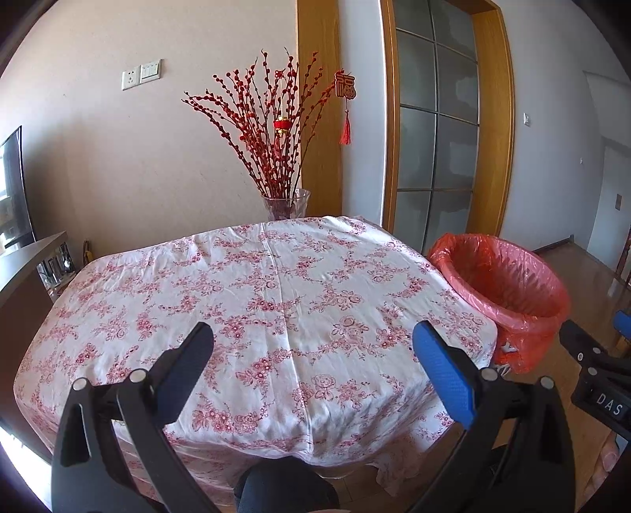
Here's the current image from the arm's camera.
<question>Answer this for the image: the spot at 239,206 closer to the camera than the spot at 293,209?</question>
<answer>No.</answer>
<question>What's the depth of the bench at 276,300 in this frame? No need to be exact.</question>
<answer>30 cm.</answer>
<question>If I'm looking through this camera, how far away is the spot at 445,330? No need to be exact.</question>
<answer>24 cm.</answer>
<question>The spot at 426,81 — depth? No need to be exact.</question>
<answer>104 cm.</answer>
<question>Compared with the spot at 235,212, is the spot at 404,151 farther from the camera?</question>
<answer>Yes.</answer>
